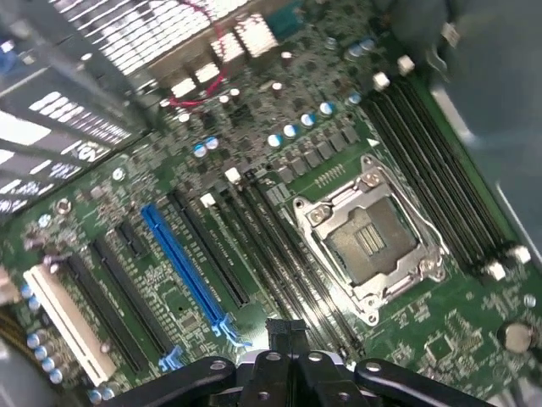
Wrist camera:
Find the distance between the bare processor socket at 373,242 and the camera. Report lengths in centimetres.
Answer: About 23.0 centimetres from the camera.
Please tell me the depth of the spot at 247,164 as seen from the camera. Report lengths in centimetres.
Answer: About 21.0 centimetres from the camera.
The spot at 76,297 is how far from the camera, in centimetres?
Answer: Maybe 22.5 centimetres.
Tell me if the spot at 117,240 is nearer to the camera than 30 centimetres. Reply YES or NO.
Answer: YES
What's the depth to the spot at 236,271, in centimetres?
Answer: 22.9 centimetres, roughly.
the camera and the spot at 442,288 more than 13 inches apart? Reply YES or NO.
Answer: NO
